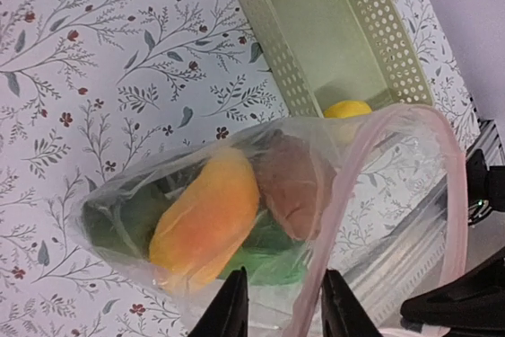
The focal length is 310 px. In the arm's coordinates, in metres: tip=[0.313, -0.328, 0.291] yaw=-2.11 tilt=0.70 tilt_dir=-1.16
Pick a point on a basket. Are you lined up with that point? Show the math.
Basket: at (324, 18)
Spot straight below the gripper: (211, 221)
Gap right in the image ≈ 0.205 m
Gap up in the image ≈ 0.263 m
Image right, in the arm's axes = (cos(yaw), sin(yaw)) = (cos(-2.11), sin(-2.11)) = (-0.513, -0.858)
Image up, in the arm's axes = (-sin(yaw), cos(yaw)) = (0.858, -0.513)
Move = gap right × image right + gap up × image up = 0.205 × (-0.513, -0.858) + 0.263 × (0.858, -0.513) = (0.120, -0.311) m
Target = tip + move = (0.313, -0.328) + (0.120, -0.311) = (0.433, -0.639) m
Length of the move = √(0.120² + (-0.311)²) = 0.333 m
Lined up (within 0.02 m)? 0.333 ≥ 0.02, so no
